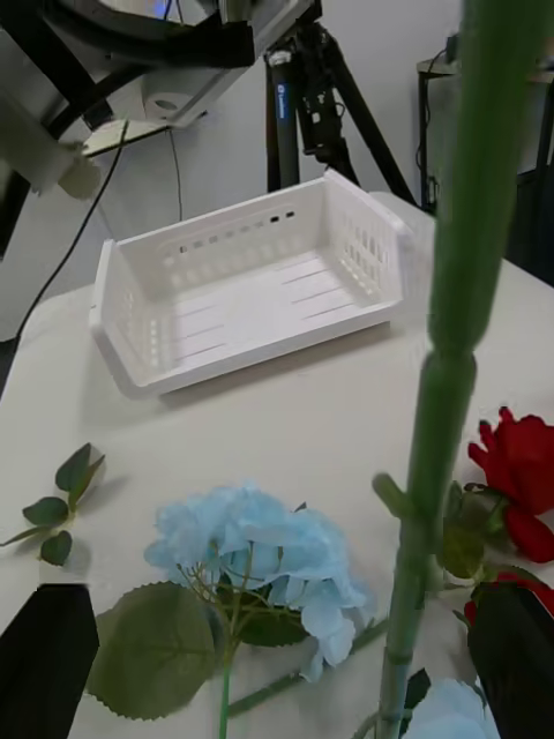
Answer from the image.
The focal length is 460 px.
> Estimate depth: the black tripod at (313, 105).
The camera is 0.862 m from the black tripod at (313, 105).
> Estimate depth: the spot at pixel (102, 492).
The camera is 0.460 m from the spot at pixel (102, 492).
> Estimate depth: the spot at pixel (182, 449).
The camera is 0.480 m from the spot at pixel (182, 449).
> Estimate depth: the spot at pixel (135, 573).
The camera is 0.383 m from the spot at pixel (135, 573).
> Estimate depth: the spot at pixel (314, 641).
The camera is 0.312 m from the spot at pixel (314, 641).
